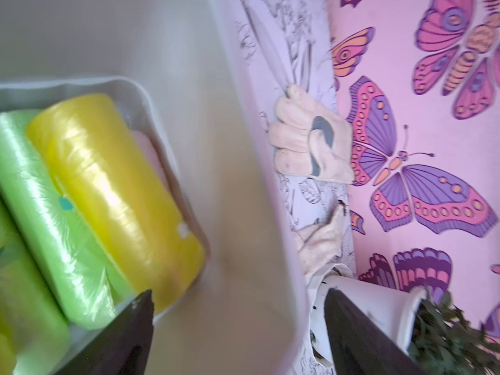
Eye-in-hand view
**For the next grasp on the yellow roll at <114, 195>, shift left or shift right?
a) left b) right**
a

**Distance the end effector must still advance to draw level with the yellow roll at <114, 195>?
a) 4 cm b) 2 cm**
a

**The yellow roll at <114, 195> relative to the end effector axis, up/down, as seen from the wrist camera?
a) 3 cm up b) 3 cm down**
a

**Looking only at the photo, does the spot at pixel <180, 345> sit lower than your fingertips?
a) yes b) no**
a

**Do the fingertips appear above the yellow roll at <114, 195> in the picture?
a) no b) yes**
a

